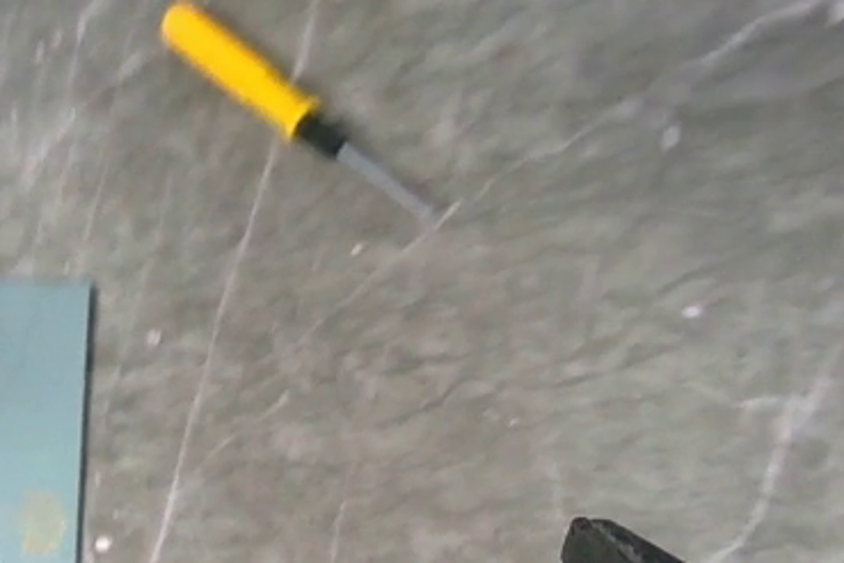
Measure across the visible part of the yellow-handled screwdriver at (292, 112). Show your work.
Actual span ≈ 14.6 cm
Opposite edges: (165, 12), (431, 222)
Span in the image = √((431 − 165)² + (222 − 12)²) = 339 px
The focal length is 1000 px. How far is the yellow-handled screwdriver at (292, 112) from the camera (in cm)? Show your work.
Distance = focal length × actual span ÷ span in the image = 1000 × 14.6 ÷ 339 = 43.1 cm
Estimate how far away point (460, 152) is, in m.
0.40
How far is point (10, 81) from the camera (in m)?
0.46
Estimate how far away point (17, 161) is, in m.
0.46
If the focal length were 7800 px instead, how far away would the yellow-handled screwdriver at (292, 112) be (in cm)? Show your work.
Distance = focal length × actual span ÷ span in the image = 7800 × 14.6 ÷ 339 = 335.9 cm
